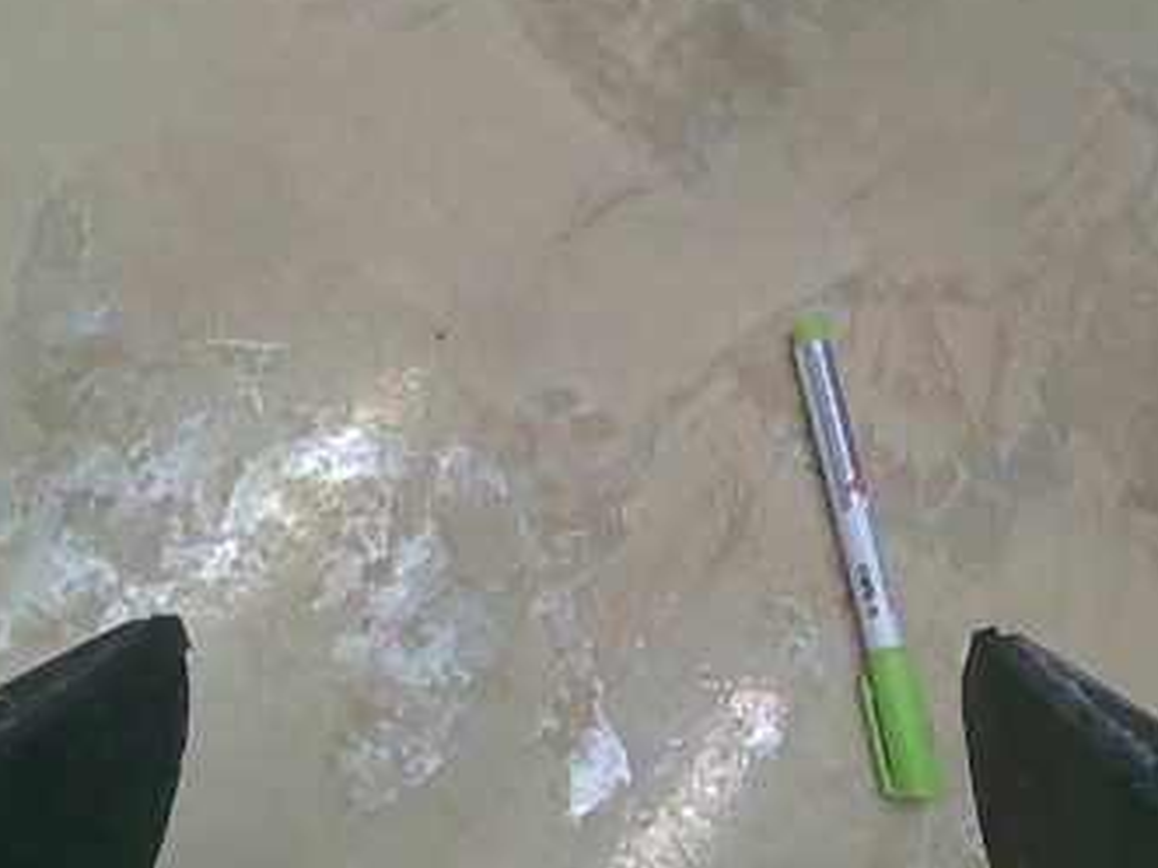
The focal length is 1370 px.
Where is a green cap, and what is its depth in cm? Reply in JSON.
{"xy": [900, 740], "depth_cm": 36.4}
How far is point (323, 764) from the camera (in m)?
0.32
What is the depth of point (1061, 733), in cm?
11.7
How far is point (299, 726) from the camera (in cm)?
31.9
